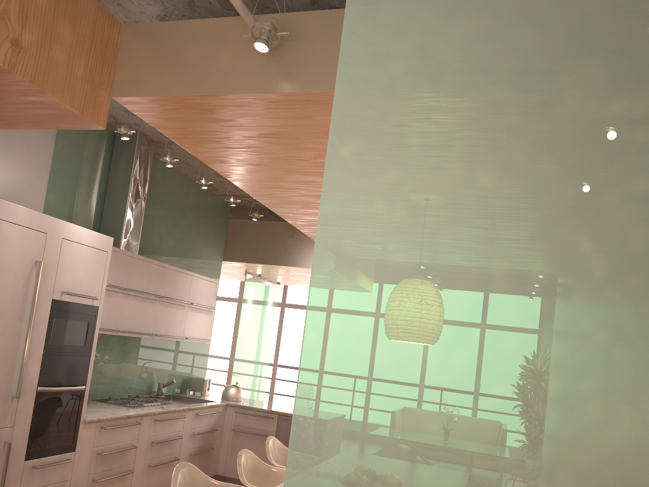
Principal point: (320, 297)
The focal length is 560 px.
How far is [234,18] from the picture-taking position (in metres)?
2.73

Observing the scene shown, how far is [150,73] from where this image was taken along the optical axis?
2849 millimetres

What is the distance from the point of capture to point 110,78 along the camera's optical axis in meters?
2.89

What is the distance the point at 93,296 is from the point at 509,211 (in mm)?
3612

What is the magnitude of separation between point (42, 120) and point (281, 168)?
1447 millimetres

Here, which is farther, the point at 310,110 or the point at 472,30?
the point at 310,110

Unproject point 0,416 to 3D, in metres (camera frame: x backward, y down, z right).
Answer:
(-3.47, 0.73, -1.98)

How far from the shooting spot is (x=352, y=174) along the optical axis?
1.32 meters

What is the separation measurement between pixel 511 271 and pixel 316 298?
1.43ft

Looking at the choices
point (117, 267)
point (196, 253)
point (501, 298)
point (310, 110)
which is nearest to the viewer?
point (501, 298)

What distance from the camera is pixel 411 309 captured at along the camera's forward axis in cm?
124

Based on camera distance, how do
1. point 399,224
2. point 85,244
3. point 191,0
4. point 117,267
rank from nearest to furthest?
point 399,224 < point 191,0 < point 85,244 < point 117,267

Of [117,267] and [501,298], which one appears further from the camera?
[117,267]

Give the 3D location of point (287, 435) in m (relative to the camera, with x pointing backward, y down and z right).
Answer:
(-6.09, 1.50, -0.36)

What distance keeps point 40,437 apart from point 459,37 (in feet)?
12.1

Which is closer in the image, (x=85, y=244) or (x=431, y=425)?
(x=431, y=425)

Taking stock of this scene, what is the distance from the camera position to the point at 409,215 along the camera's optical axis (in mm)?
1270

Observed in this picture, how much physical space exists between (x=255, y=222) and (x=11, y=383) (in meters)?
4.25

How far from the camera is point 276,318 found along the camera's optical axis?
11839 millimetres

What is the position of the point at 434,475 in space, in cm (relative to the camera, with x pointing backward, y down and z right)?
(-118, 38, 24)

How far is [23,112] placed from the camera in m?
2.80

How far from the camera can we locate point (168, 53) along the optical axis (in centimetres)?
283

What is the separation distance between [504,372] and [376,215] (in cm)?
45
